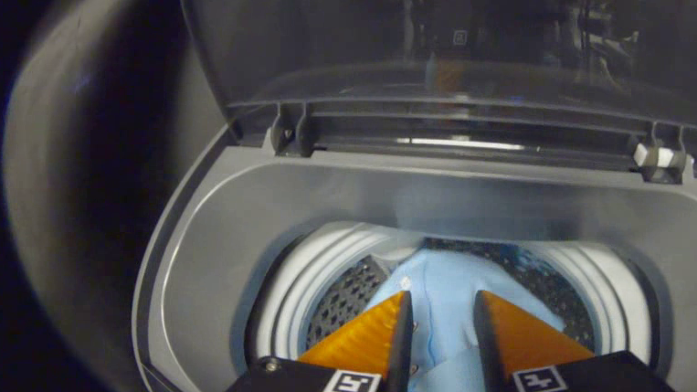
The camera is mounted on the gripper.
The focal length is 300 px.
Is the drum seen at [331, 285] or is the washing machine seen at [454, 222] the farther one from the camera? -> The drum is farther.
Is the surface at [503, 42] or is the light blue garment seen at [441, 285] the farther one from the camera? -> The light blue garment seen at [441, 285] is farther.
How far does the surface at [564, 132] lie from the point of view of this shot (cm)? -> About 11.9 cm.
